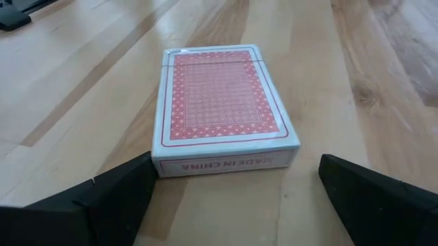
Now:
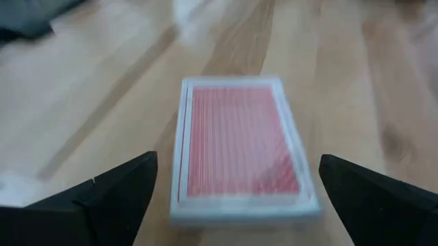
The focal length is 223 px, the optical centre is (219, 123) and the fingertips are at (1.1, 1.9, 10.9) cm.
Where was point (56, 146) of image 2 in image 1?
[37, 119]
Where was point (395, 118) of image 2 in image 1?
[364, 75]
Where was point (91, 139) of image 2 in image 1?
[72, 112]
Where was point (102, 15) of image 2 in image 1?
[78, 7]
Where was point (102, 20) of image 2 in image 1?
[80, 12]
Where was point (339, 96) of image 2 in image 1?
[313, 60]
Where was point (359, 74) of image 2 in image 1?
[330, 41]
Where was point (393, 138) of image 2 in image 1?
[363, 90]
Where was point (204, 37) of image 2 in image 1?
[184, 19]
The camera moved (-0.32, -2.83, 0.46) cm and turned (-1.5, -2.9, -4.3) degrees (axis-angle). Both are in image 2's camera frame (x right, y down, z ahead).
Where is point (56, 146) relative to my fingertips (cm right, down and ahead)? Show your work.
Same point in image 1: (37, 119)
Lens distortion: small
With the camera's turn undone = (37, 119) rotated by (1.5, 2.9, 4.3) degrees = (56, 101)
Parallax in y = 101 - 146 = -45 px
Pixels from centre = 101 - 123 = -22 px
Depth = (focal length * move down - pixels from centre * move ahead) / parallax = (223 * (-2.83) - (-22) * 0.46) / (-45) = (-631.09 - (-10.12)) / (-45) = -620.97 / (-45) = 13.8 cm
Right of the camera = (x - centre x) * depth / focal length = (56 - 219) * 13.8 / 223 = -10.1 cm
Down from the camera = (y - centre y) * depth / focal length = (146 - 123) * 13.8 / 223 = 1.4 cm
From the fingertips = (right, down, depth) - fingertips = (-10.1, 1.4, 13.8) - (1.1, 1.9, 10.9) = (-11.2, -0.5, 2.9) cm
Would closing now pinch that exact spot? no
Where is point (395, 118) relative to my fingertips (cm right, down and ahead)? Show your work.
Same point in image 1: (364, 75)
Lens distortion: small
With the camera's turn undone = (364, 75) rotated by (1.5, 2.9, 4.3) degrees = (385, 79)
Parallax in y = 79 - 118 = -39 px
Pixels from centre = 79 - 123 = -44 px
Depth = (focal length * move down - pixels from centre * move ahead) / parallax = (223 * (-2.83) - (-44) * 0.46) / (-39) = (-631.09 - (-20.24)) / (-39) = -610.85 / (-39) = 15.7 cm
Right of the camera = (x - centre x) * depth / focal length = (395 - 219) * 15.7 / 223 = 12.4 cm
Down from the camera = (y - centre y) * depth / focal length = (118 - 123) * 15.7 / 223 = -0.4 cm
From the fingertips = (right, down, depth) - fingertips = (12.4, -0.4, 15.7) - (1.1, 1.9, 10.9) = (11.3, -2.3, 4.8) cm
Would closing now pinch that exact spot? no
